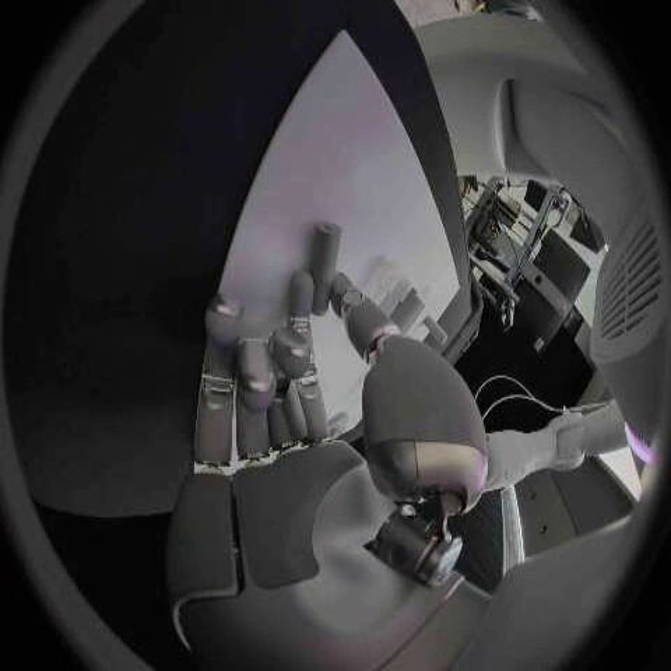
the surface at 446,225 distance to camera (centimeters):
17.2
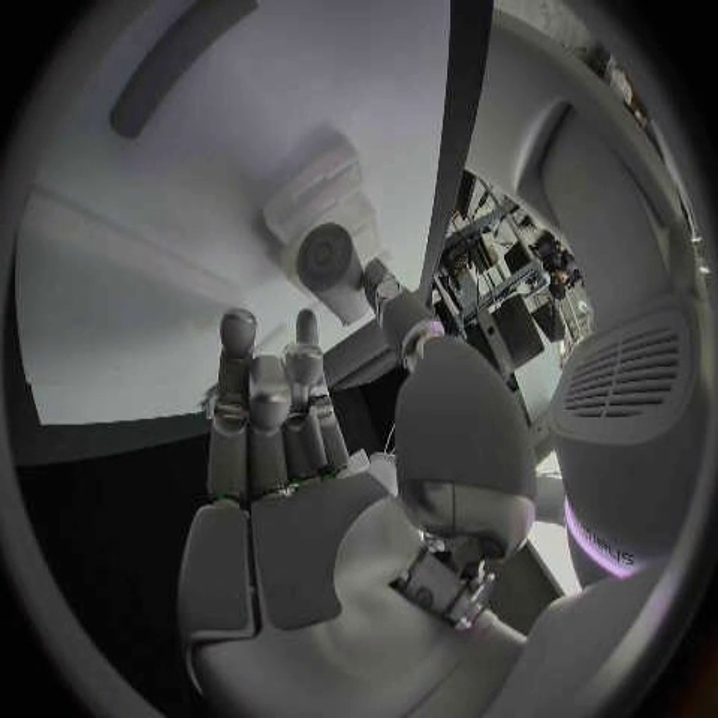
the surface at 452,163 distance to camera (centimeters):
11.8
